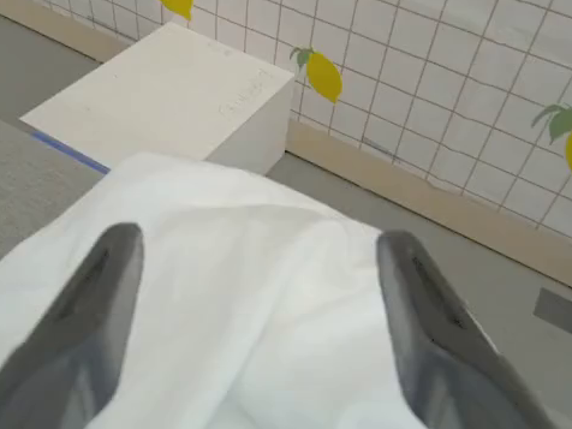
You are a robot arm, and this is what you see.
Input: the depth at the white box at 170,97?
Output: 29.2 inches
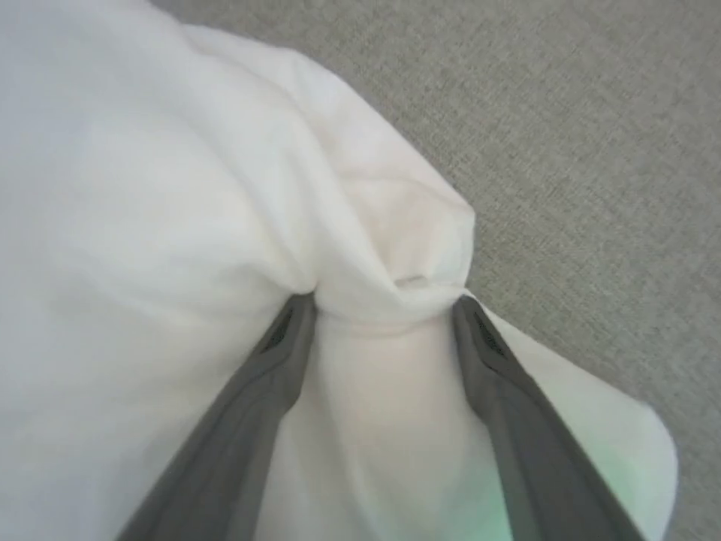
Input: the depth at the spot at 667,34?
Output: 4.2 inches
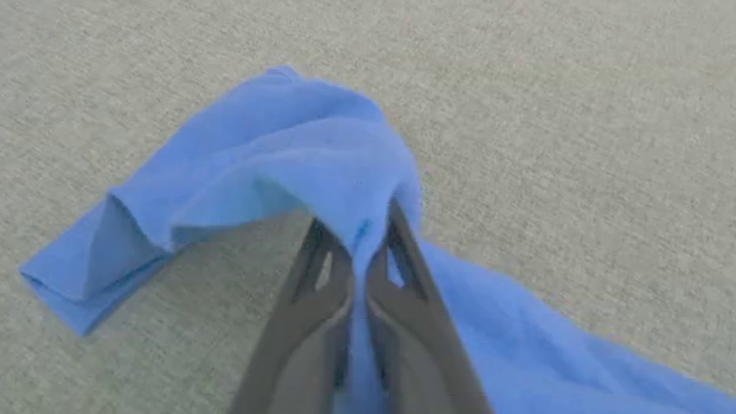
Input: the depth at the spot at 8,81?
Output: 8.9 inches
